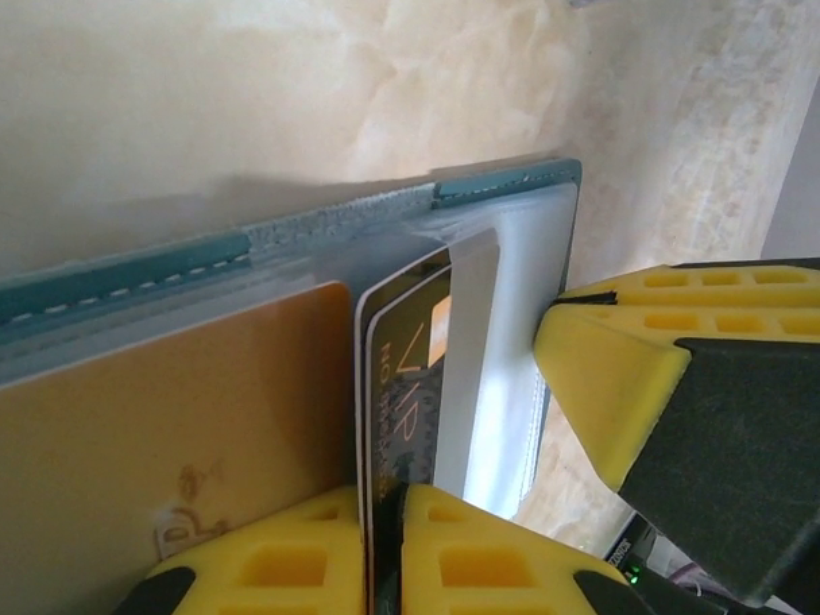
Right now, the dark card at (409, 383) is 2.6 centimeters from the gripper tips.
